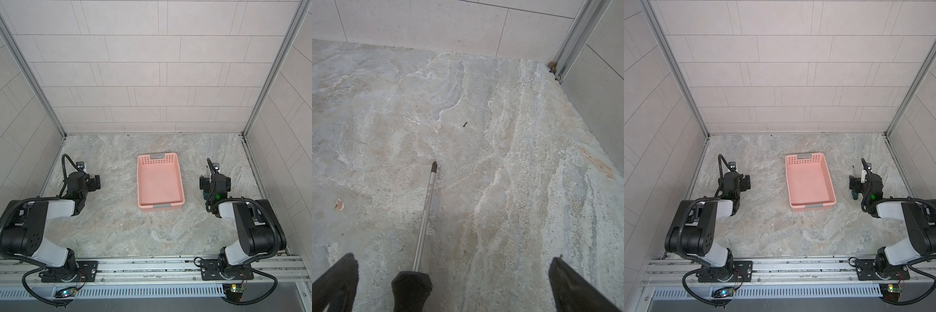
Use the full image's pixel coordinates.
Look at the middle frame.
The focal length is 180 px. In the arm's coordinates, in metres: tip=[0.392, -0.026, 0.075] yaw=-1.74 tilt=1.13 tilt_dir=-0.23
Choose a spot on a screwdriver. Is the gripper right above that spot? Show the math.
Screwdriver: at (425, 211)
Where the gripper would land: (450, 278)
Gap right in the picture ~ -0.026 m
Gap up in the picture ~ 0.050 m
Picture right, in the arm's axes = (cos(yaw), sin(yaw)) = (cos(-1.74), sin(-1.74)) = (-0.168, -0.986)
Picture up, in the arm's axes = (-sin(yaw), cos(yaw)) = (0.986, -0.168)
Move = gap right * picture right + gap up * picture up = -0.026 * (-0.168, -0.986) + 0.050 * (0.986, -0.168) = (0.054, 0.017) m
Goal = tip + move = (0.392, -0.026) + (0.054, 0.017) = (0.446, -0.009) m
Length of the move = sqrt(0.054**2 + 0.017**2) = 0.057 m
Lined up (within 0.02 m)? 0.057 >= 0.02, so no
